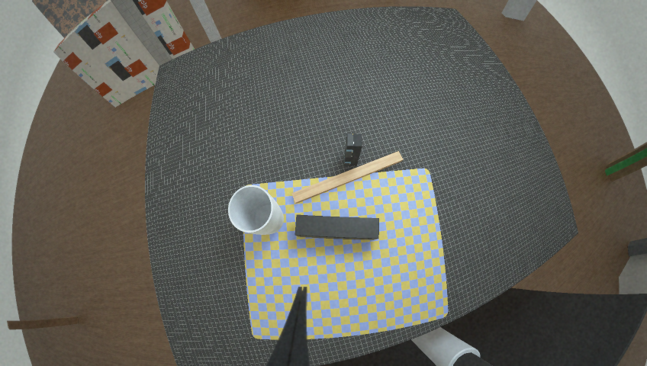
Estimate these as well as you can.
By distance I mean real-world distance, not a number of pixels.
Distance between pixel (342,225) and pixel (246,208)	7.3 inches
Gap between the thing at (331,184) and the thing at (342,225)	1.3 inches
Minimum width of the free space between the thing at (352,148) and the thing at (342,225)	4.7 inches
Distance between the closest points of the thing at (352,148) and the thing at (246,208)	6.2 inches
